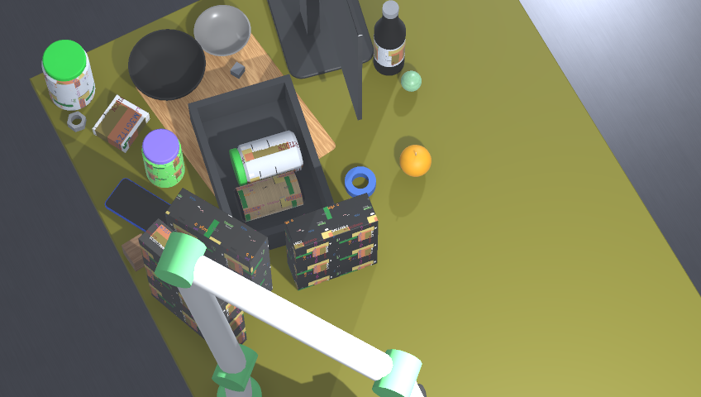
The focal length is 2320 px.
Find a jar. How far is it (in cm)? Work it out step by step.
Position in the image: (266, 158)
Edge pixels: (233, 168), (299, 148)
Apparent size = sqrt((299 - 233)^2 + (168 - 148)^2) = 69 px
Actual size: about 12.8 cm
Distance = focal length * actual size / apparent size = 2320 * 12.8 / 69 = 430.4 cm
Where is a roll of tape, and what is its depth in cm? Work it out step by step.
Position in the image: (363, 174)
Edge pixels: (345, 181), (375, 181)
Apparent size = 375 - 345 = 30 px
Actual size: about 5.7 cm
Distance = focal length * actual size / apparent size = 2320 * 5.7 / 30 = 440.8 cm
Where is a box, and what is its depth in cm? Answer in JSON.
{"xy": [331, 241], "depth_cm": 412.7}
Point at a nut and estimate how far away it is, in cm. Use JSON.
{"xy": [74, 117], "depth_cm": 441.9}
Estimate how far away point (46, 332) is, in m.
5.028
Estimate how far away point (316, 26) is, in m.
4.453
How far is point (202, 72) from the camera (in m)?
4.418
